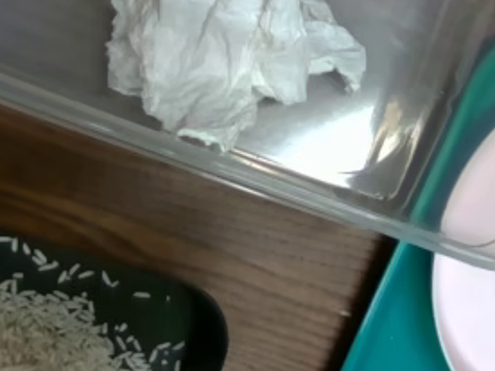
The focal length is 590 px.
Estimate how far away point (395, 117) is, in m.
0.266
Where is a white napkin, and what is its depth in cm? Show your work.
Location: (225, 36)
Edges: (108, 47), (363, 47)
Apparent size = 363 - 108 = 255 px
True size ~ 10.0 cm
Depth = focal length * true size / apparent size = 590 * 10.0 / 255 = 23.1 cm
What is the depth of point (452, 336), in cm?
28.9
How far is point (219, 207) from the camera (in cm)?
26.2
